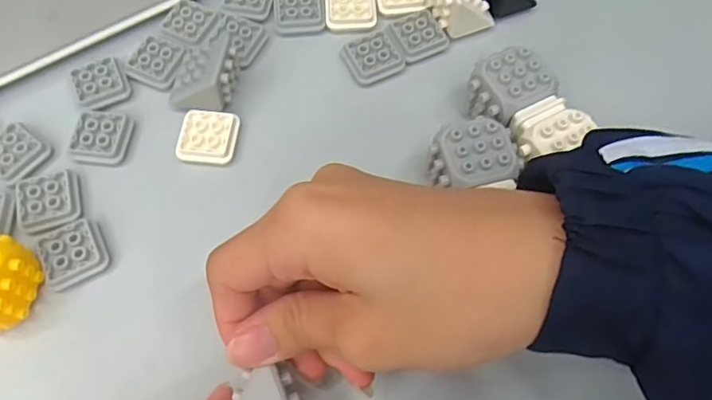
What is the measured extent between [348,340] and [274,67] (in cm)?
17.6

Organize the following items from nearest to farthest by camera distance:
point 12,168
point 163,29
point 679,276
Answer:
point 679,276
point 12,168
point 163,29

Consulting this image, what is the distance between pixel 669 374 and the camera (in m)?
0.15

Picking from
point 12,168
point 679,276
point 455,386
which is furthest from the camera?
point 12,168

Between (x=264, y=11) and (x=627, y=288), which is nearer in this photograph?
(x=627, y=288)

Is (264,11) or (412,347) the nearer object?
(412,347)

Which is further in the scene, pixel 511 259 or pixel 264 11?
pixel 264 11

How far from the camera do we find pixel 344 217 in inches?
6.16

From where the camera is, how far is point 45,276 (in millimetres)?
237

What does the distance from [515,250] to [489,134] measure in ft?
0.33

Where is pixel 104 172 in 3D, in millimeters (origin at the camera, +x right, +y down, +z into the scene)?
(-122, -13, 263)

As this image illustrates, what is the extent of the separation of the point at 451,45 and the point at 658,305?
0.629ft

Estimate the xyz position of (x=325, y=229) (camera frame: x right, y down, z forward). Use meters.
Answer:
(-0.009, 0.009, 0.156)

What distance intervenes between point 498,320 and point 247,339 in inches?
3.50

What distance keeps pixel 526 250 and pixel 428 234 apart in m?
0.03

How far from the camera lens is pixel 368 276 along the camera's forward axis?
0.505 feet

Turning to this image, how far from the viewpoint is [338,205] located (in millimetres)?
159

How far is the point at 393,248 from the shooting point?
0.498 feet

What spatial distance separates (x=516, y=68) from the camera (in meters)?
0.25

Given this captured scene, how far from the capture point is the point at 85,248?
242mm

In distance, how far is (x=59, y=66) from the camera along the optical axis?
28.2 centimetres

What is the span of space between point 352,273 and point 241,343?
60 millimetres

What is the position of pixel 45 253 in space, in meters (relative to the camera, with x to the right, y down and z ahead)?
(-0.137, 0.024, 0.240)
